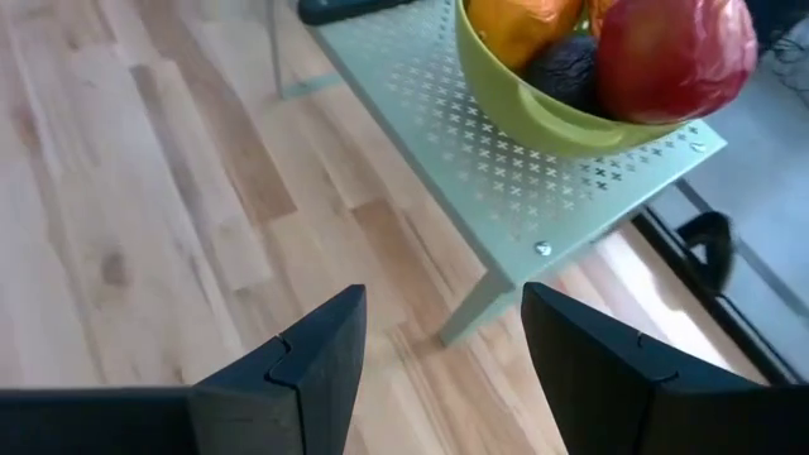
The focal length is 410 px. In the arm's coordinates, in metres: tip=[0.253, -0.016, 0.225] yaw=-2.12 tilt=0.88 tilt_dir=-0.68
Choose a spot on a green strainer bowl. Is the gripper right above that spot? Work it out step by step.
Green strainer bowl: at (555, 120)
Spot straight below the gripper: (379, 402)
Gap right in the image ~ 0.061 m
Gap up in the image ~ 0.101 m
Image right, in the arm's axes = (cos(yaw), sin(yaw)) = (cos(-2.12), sin(-2.12)) = (-0.522, -0.853)
Image up, in the arm's axes = (-sin(yaw), cos(yaw)) = (0.853, -0.522)
Move = gap right * image right + gap up * image up = 0.061 * (-0.522, -0.853) + 0.101 * (0.853, -0.522) = (0.054, -0.105) m
New position = tip + move = (0.253, -0.016) + (0.054, -0.105) = (0.307, -0.121) m
Length of the move = sqrt(0.054**2 + (-0.105)**2) = 0.118 m
Lined up (within 0.02 m)? 0.118 >= 0.02, so no
